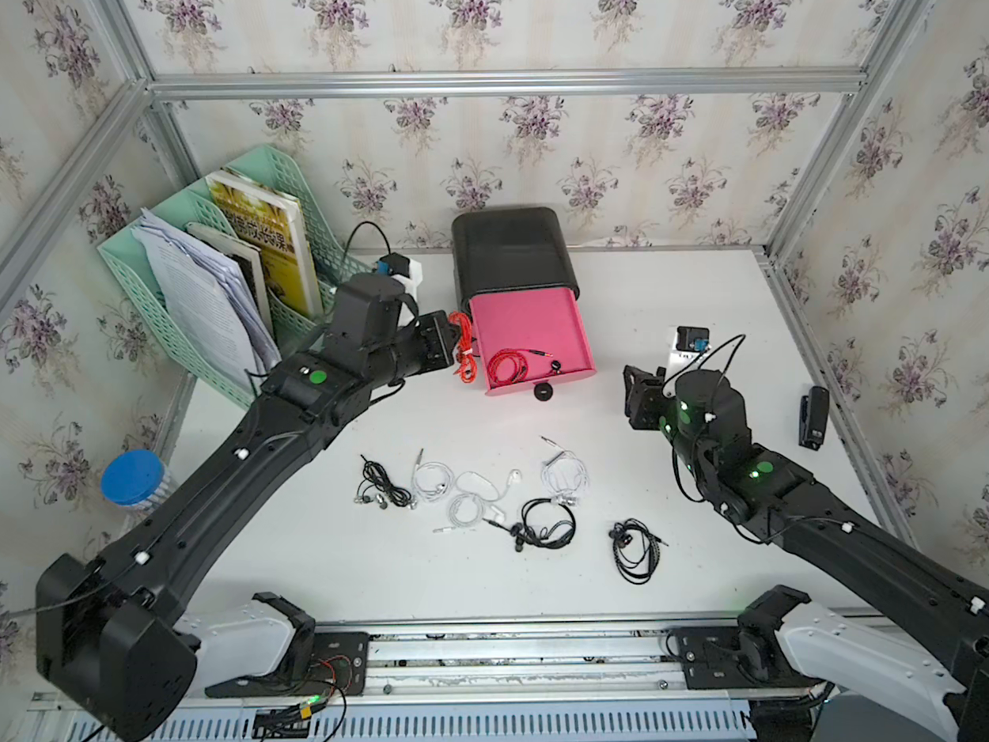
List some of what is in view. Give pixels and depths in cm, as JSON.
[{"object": "yellow book", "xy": [272, 221], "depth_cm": 93.5}, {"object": "black stapler", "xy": [813, 406], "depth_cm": 95.4}]
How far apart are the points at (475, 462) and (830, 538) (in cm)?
52.4
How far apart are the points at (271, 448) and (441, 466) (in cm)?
46.9
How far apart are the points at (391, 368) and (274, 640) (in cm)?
32.6
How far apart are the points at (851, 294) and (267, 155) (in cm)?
108.7
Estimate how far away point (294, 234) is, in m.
0.94
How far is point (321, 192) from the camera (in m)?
1.16
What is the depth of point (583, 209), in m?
1.21
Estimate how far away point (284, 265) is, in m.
1.00
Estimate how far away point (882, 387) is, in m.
0.97
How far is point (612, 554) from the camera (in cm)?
83.1
